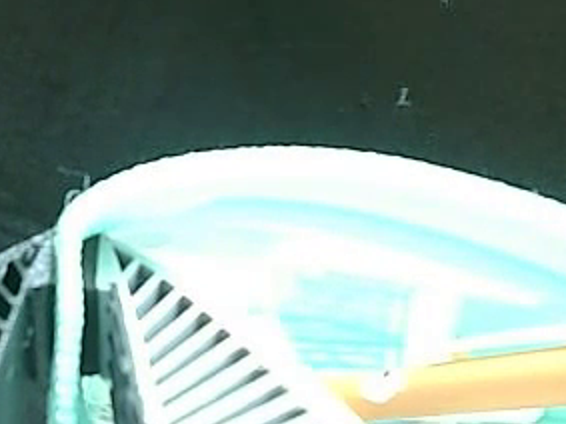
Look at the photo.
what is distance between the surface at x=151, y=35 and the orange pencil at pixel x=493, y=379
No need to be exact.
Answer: 19 cm
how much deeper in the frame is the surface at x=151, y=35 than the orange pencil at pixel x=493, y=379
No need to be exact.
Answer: 14 cm
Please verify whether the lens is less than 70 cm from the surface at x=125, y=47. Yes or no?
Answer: yes
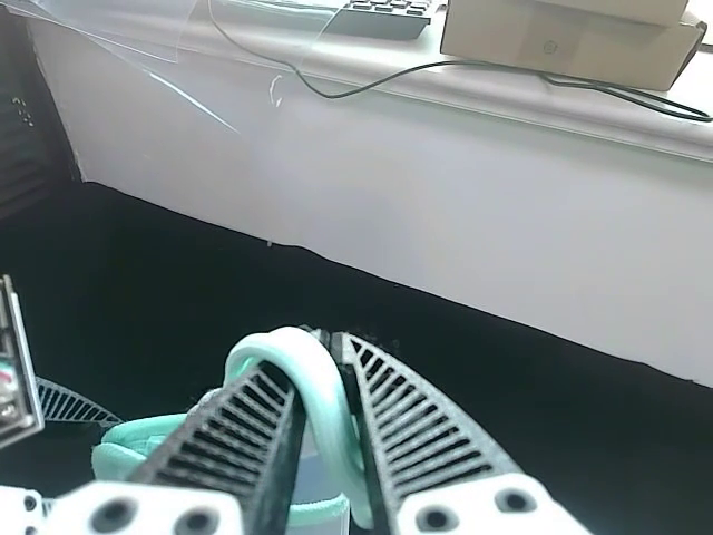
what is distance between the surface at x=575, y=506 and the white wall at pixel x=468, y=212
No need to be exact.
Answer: 28 cm
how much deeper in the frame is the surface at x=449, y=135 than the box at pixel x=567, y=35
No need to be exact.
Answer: 9 cm
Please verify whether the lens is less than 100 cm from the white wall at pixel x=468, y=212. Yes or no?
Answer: yes
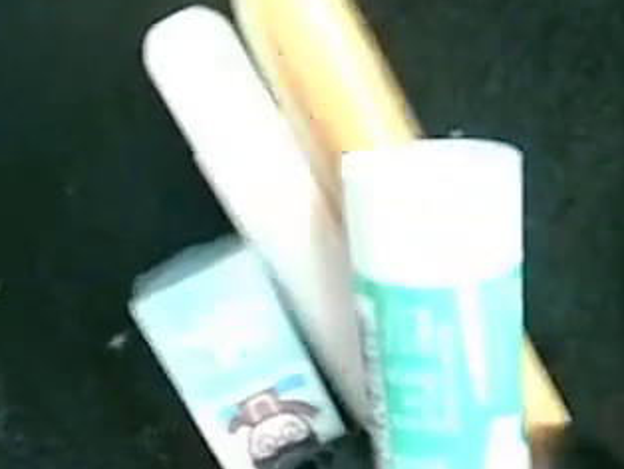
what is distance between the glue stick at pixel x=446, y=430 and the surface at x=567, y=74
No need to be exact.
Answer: 5 cm
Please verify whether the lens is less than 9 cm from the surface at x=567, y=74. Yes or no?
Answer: no
